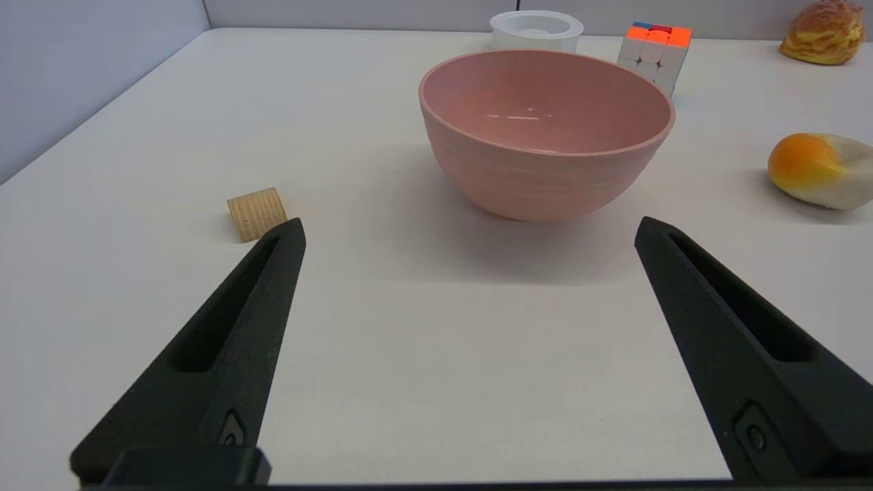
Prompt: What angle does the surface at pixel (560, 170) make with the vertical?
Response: 12 deg

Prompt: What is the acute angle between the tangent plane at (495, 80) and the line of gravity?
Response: 20 deg

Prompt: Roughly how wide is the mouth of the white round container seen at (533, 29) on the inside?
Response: 9.0 centimeters

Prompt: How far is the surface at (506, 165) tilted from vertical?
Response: 12 deg

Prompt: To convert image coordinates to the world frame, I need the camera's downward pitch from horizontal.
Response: 42 deg

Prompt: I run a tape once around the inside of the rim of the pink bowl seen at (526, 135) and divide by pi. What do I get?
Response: 14.1 centimeters

